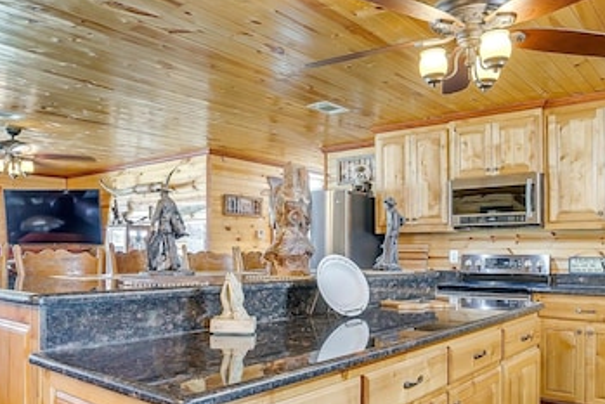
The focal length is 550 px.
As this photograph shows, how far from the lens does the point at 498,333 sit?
2.40m

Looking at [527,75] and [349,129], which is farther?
[349,129]

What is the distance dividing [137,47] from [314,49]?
106 cm

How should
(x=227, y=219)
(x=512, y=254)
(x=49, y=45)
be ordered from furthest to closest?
(x=227, y=219)
(x=512, y=254)
(x=49, y=45)

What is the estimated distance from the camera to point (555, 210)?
440cm

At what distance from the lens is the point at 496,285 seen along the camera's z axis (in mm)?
4445

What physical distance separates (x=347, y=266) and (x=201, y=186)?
181 inches

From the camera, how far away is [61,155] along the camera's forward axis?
22.8 ft

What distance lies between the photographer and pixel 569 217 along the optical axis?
4.34 m

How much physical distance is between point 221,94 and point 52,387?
328cm

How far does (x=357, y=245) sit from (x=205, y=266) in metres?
1.86

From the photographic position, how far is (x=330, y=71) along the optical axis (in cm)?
383

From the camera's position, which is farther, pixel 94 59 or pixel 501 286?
pixel 501 286

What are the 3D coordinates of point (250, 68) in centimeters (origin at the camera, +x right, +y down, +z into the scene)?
(-35, -88, 377)

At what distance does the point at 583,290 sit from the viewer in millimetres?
4111

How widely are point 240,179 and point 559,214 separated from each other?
3.83 m

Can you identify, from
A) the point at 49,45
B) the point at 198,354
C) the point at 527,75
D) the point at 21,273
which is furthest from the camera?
the point at 527,75

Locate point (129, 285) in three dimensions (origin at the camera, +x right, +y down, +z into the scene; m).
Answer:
(-0.58, 0.28, 1.81)

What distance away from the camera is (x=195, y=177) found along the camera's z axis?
22.1 feet

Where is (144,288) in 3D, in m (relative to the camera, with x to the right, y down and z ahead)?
(-0.50, 0.28, 1.71)

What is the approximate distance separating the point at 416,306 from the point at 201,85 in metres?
2.41

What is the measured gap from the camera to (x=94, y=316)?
5.05ft

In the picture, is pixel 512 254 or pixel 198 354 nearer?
pixel 198 354
